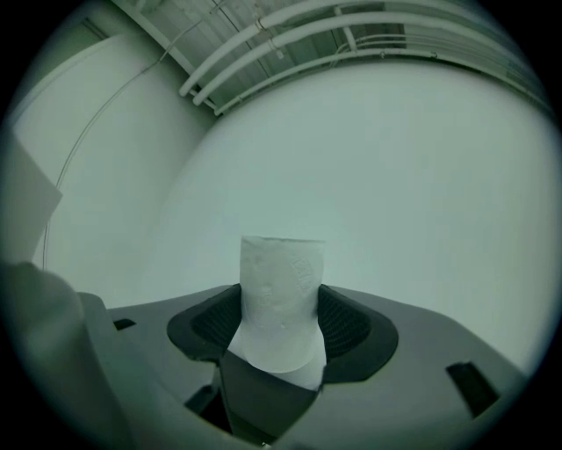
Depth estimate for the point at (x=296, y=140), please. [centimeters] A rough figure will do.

I'd estimate 31 centimeters.

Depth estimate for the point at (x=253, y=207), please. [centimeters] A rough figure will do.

I'd estimate 28 centimeters.

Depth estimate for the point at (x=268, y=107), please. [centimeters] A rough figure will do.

I'd estimate 55 centimeters.

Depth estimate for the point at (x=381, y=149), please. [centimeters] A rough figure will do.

I'd estimate 20 centimeters.

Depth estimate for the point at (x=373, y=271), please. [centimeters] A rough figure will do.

I'd estimate 14 centimeters.

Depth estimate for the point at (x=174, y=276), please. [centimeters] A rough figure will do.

I'd estimate 33 centimeters.

